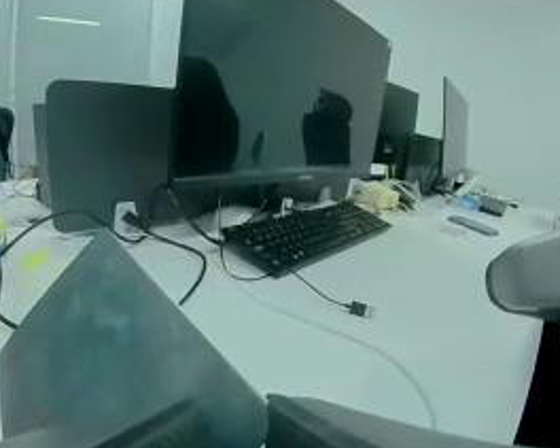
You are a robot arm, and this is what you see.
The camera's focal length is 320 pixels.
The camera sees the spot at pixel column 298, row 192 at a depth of 30.4 in.
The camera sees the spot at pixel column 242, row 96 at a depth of 18.7 in.
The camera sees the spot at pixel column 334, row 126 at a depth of 27.3 in.
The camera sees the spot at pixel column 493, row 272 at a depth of 4.6 in.
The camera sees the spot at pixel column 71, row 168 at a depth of 17.0 in.
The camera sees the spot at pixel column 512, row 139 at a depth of 97.8 in.
